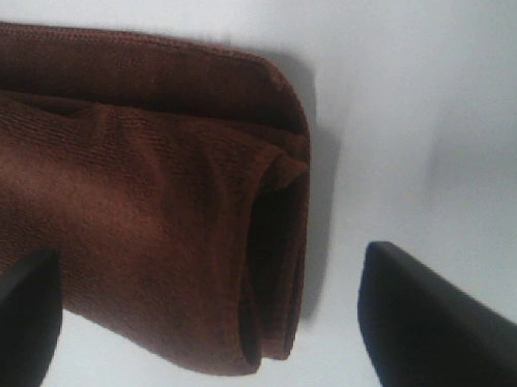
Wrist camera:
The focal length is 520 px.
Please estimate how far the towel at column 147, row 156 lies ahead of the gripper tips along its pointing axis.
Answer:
5.3 cm
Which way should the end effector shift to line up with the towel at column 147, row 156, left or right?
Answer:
Left
